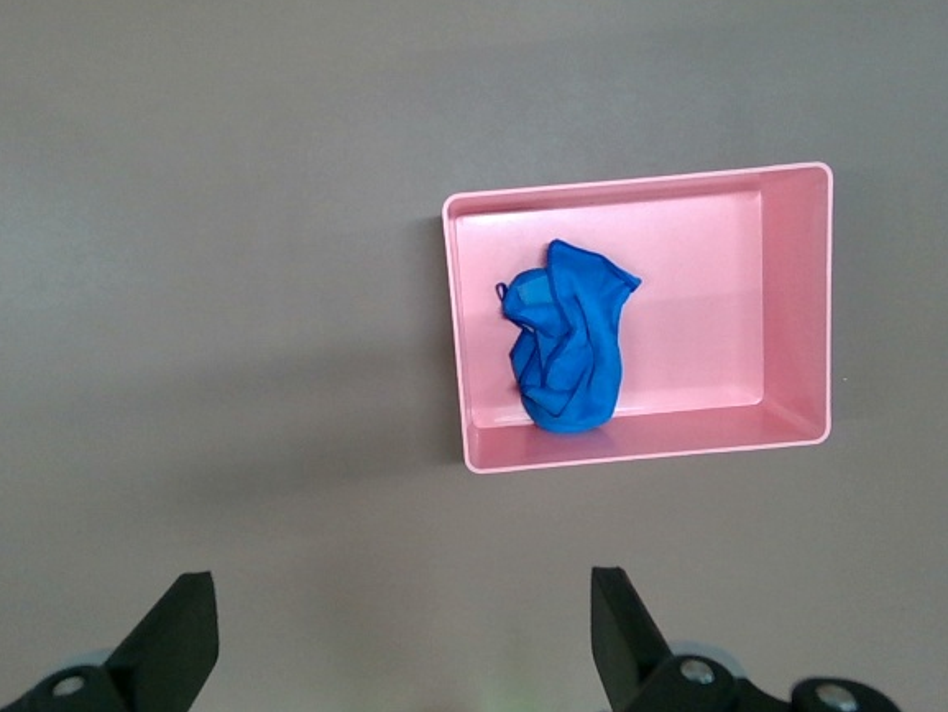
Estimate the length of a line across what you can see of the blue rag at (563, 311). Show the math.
Actual span ≈ 17.9 cm
Edges: (541, 427), (576, 248)
Apparent span = √((576 − 541)² + (427 − 248)²) = 182 px
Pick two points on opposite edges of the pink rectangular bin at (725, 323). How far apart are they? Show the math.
Actual span ≈ 33.7 cm
Edges: (455, 334), (830, 302)
Apparent span = √((830 − 455)² + (334 − 302)²) = 376 px
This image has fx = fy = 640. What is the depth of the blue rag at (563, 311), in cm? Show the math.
Depth = focal length × actual span / apparent span = 640 × 17.9 / 182 = 62.9 cm
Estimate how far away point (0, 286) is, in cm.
63.5
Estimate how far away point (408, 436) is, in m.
0.659
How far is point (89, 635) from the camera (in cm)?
70.4
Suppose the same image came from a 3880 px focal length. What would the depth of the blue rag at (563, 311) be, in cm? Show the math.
Depth = focal length × actual span / apparent span = 3880 × 17.9 / 182 = 381.6 cm
